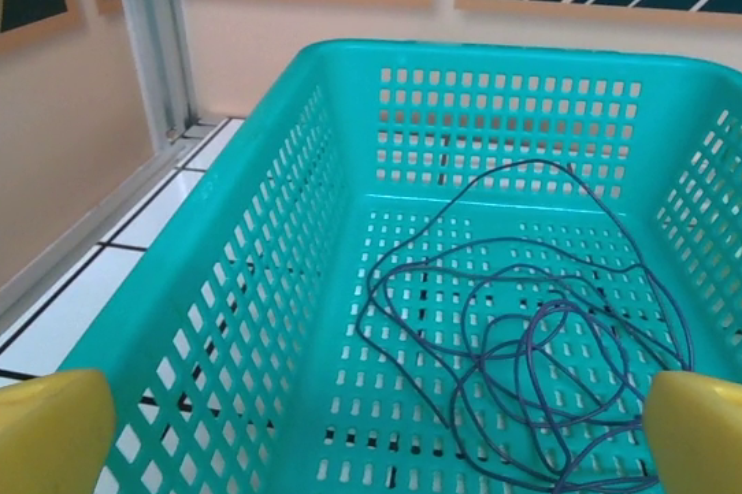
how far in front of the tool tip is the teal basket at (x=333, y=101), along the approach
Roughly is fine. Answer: Roughly 0.27 m
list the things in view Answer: Teal plastic basket, dark thin cord, yellow gripper fingers, white tiles with dark grout, a beige wall or panels and a pale metal frame.
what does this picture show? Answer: A loosely coiled dark cord lies in a teal plastic basket on a white tiled surface, with two yellow gripper fingers at the bottom edges.
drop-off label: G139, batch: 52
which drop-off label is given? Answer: G139
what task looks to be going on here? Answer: The gripper is probably about to pick up the cord or has just dropped it, but one frame doesn't settle which.
